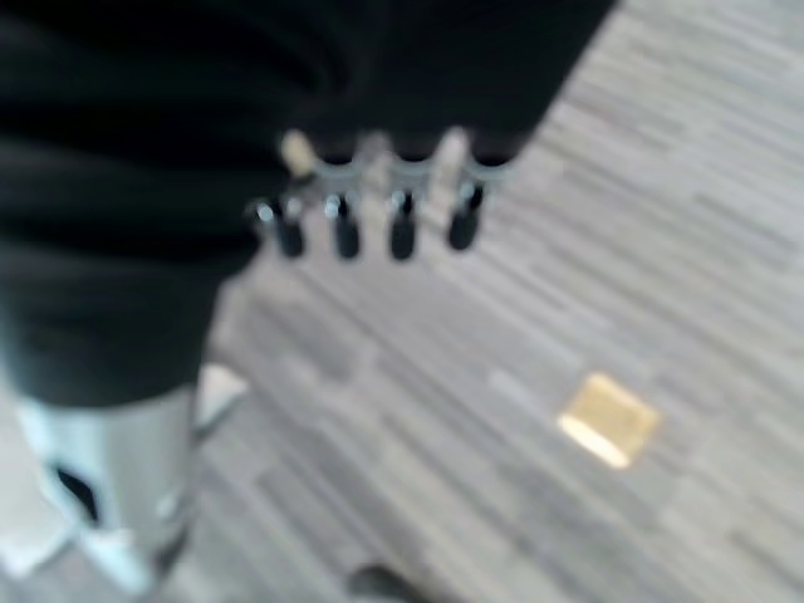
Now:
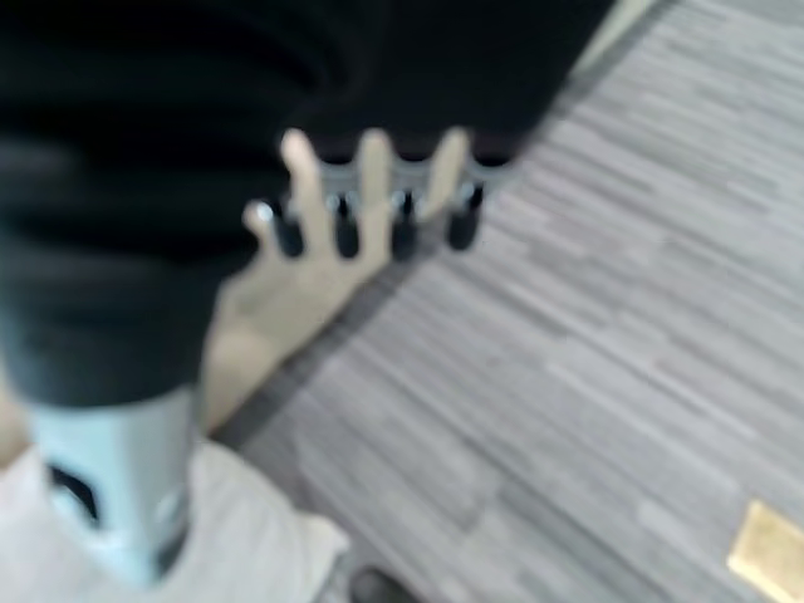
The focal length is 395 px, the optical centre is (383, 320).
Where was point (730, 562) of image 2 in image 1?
[561, 418]
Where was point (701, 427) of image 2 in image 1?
[560, 317]
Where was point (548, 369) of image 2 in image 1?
[441, 270]
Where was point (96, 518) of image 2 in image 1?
on the gripper
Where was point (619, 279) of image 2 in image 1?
[520, 202]
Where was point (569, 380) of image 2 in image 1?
[457, 278]
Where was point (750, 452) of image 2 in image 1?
[599, 338]
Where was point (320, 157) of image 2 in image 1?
on the gripper
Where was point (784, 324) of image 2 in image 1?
[658, 240]
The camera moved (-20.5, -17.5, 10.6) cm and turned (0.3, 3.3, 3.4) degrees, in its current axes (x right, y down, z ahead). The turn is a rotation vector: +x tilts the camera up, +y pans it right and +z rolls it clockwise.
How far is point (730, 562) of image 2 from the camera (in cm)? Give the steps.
Match in image 1: (561, 418)
Lens distortion: small
Without the rotation = (561, 418) rotated by (-0.3, -3.3, -3.4) degrees = (540, 408)
Parallax in x = 540 - 730 = -190 px
Pixels from centre = 540 - 383 = 157 px
Depth = (focal length * move right - pixels from centre * move ahead) / parallax = (395 * (-20.5) - 157 * 10.6) / (-190) = (-8097.5 - 1664.2) / (-190) = -9761.7 / (-190) = 51.4 cm
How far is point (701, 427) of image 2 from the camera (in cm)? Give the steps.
Match in image 1: (560, 317)
Lens distortion: small
Without the rotation = (560, 317) rotated by (-0.3, -3.3, -3.4) degrees = (533, 310)
Parallax in x = 533 - 701 = -168 px
Pixels from centre = 533 - 383 = 150 px
Depth = (focal length * move right - pixels from centre * move ahead) / parallax = (395 * (-20.5) - 150 * 10.6) / (-168) = (-8097.5 - 1590) / (-168) = -9687.5 / (-168) = 57.7 cm
